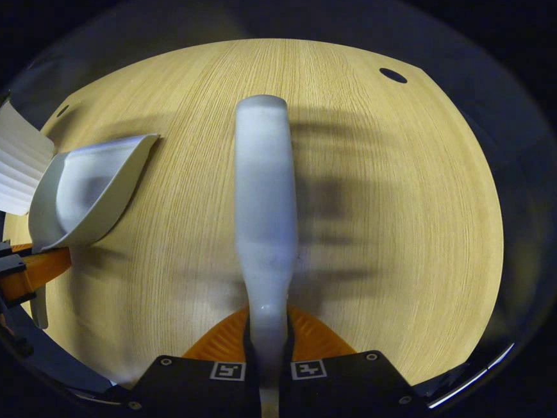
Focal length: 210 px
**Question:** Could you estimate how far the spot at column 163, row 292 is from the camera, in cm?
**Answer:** It's roughly 16.2 centimetres from the lens.

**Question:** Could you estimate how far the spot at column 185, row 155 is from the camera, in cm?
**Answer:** It's roughly 20.7 centimetres from the lens.

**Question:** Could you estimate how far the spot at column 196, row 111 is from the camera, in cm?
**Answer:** It's roughly 23.2 centimetres from the lens.

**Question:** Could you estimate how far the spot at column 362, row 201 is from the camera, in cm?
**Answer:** It's roughly 19.1 centimetres from the lens.

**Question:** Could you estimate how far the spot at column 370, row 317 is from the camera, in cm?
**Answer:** It's roughly 15.6 centimetres from the lens.

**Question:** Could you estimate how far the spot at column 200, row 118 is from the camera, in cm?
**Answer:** It's roughly 22.7 centimetres from the lens.

